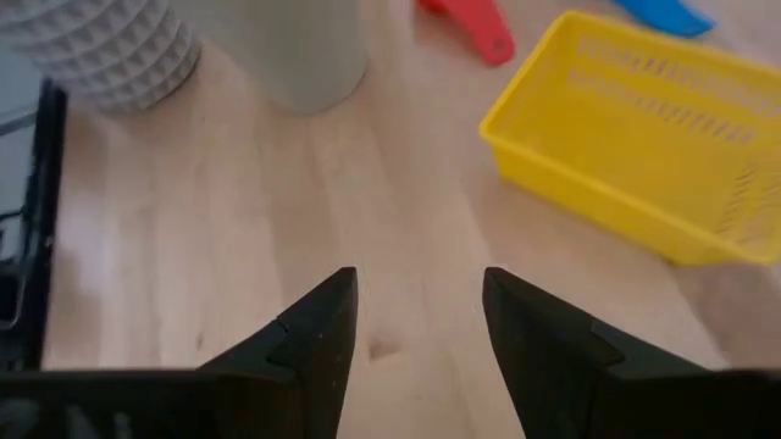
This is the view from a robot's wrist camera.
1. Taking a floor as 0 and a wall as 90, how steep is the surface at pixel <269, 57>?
81°
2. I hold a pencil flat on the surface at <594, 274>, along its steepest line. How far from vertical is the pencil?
90°
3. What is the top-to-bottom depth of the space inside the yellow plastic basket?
56 mm
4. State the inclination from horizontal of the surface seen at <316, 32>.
82°
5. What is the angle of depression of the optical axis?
64°
